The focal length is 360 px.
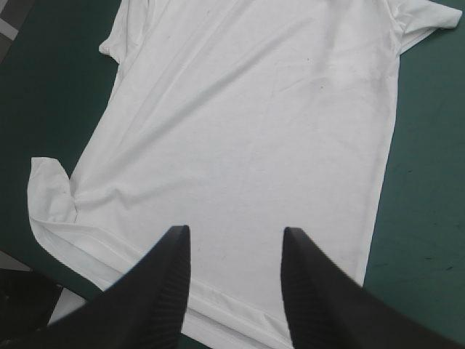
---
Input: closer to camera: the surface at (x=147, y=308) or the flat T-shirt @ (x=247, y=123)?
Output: the surface at (x=147, y=308)
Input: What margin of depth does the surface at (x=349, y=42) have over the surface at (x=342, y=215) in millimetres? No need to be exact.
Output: 68mm
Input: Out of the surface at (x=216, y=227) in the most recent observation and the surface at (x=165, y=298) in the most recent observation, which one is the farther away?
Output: the surface at (x=216, y=227) in the most recent observation
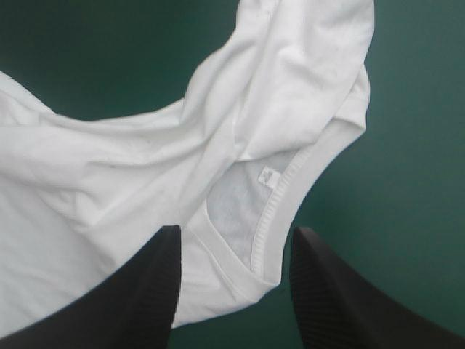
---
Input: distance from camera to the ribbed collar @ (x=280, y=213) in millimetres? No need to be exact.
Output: 303mm
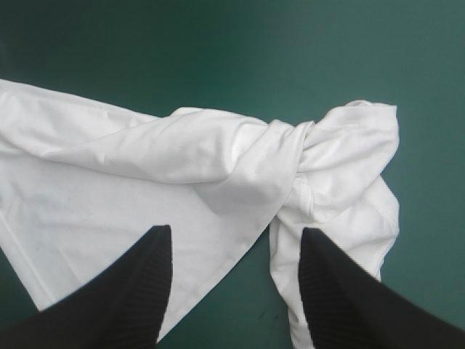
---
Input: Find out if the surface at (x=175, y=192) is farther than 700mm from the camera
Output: nope
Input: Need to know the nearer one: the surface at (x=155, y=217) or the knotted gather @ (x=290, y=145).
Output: the knotted gather @ (x=290, y=145)
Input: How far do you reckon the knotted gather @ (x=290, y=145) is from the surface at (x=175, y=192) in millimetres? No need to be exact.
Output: 145mm
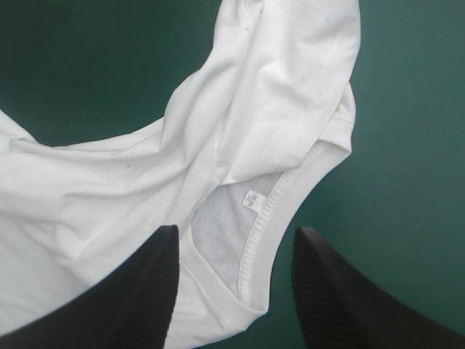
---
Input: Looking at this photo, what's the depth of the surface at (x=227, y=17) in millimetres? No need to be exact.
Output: 305mm
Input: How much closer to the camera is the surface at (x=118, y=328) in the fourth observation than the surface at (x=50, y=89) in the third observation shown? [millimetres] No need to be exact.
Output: 404mm
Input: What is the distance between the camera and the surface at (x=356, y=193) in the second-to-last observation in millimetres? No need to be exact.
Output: 348mm
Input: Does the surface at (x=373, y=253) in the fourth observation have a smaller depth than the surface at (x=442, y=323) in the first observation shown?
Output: yep
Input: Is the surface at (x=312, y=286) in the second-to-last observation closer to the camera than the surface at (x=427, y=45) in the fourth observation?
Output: yep
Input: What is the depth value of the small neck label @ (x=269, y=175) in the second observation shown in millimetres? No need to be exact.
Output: 308mm
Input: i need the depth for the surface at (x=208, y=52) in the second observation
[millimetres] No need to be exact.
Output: 332mm
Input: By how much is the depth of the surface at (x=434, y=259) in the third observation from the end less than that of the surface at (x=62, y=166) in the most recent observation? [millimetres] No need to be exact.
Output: 53mm
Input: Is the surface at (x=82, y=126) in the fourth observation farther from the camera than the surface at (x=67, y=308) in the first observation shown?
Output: nope
